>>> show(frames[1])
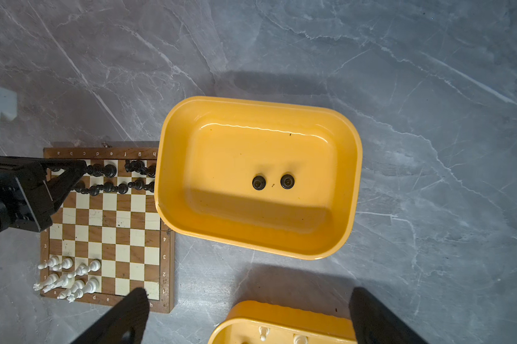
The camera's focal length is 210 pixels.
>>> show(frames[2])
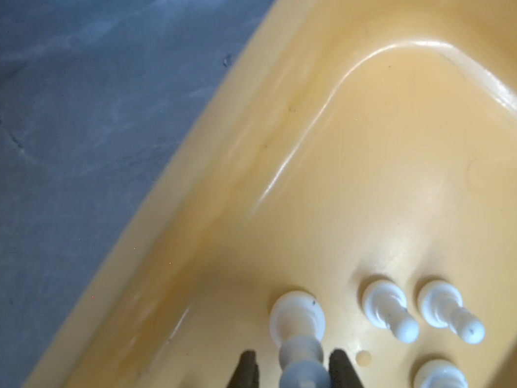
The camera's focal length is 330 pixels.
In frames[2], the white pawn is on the right.
